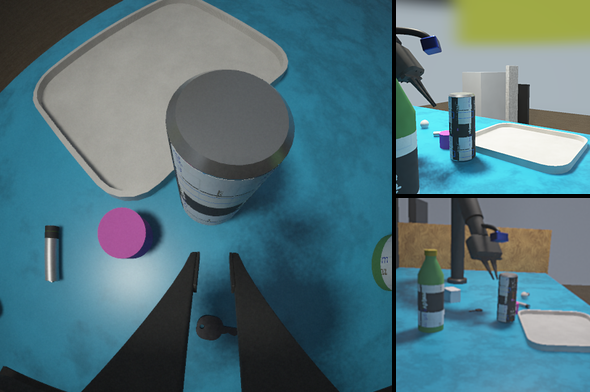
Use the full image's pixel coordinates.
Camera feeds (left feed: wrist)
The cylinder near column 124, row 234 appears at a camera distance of 17.8 cm.
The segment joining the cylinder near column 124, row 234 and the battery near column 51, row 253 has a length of 8.1 cm.
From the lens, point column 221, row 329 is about 18.8 cm away.
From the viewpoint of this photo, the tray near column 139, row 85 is 24.7 cm away.
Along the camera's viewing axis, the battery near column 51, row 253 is 19.3 cm out.
